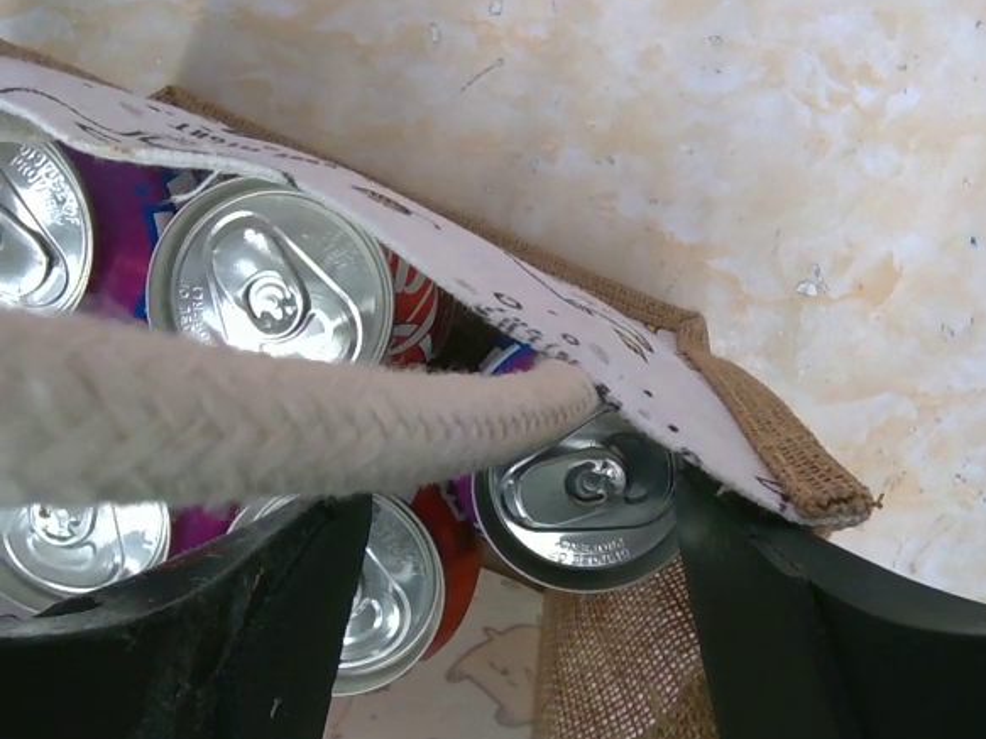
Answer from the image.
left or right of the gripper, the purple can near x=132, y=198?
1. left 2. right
1.
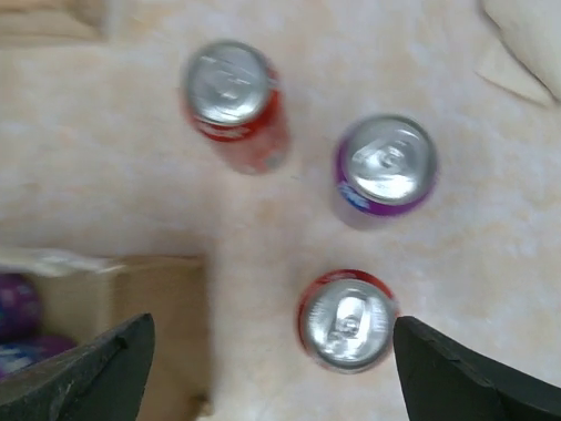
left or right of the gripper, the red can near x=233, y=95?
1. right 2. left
2.
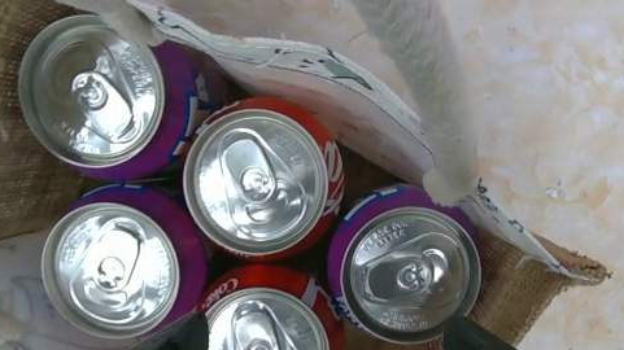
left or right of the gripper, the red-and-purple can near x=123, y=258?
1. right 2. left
2.
